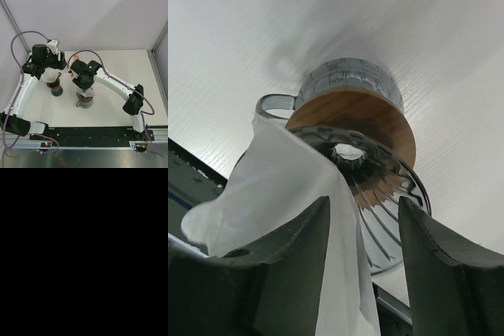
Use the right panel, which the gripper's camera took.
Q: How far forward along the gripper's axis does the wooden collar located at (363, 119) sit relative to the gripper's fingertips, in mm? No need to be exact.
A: 65 mm.
